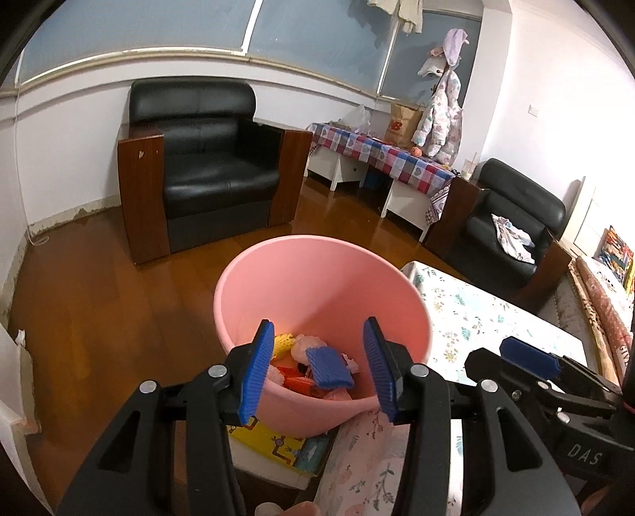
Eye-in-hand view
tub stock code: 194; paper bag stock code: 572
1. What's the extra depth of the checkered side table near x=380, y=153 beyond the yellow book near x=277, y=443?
1.29 m.
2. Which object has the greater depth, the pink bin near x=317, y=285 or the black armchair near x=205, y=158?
The black armchair.
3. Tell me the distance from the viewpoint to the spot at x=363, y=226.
1.62 m.
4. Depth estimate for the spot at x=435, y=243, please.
1.48 m.
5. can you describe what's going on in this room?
it's a living space with dark seats that have wooden sides, cloth-covered tables and clothes hanging near the windows. in front, a gripper with blue-tipped fingers is held over a round tub with a few colorful things inside.
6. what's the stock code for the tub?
it's 194
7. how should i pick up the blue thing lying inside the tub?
reach in from above and pinch it gently by its sides so you don't drag out the things around it.
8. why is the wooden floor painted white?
it isn't, the floor is brown
